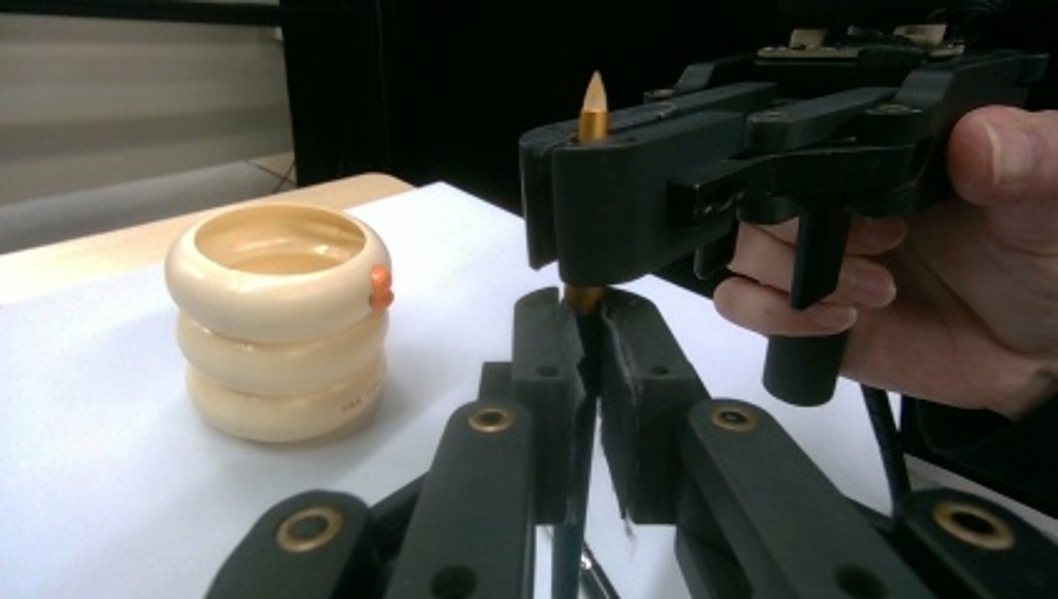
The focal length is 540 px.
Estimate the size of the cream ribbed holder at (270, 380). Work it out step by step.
Actual size ≈ 12.6 cm
Opposite edges: (279, 203), (279, 440)
Size in pixels = 440 - 203 = 237 px
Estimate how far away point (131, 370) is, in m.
0.30
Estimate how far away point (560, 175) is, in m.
0.09
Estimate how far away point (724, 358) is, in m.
0.43
